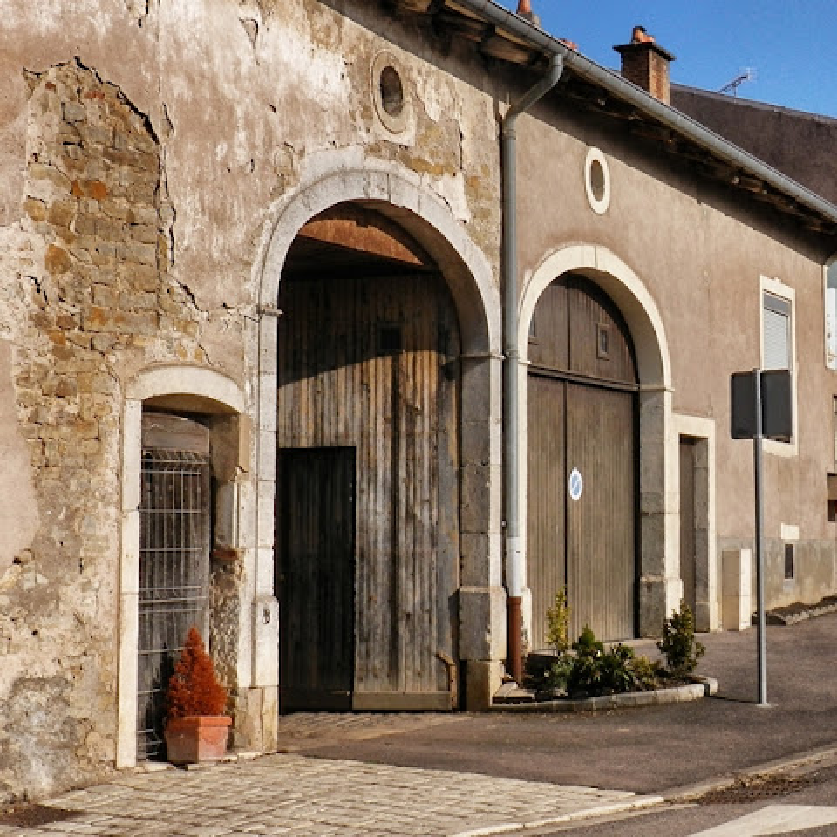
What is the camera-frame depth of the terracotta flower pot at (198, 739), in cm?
864.8
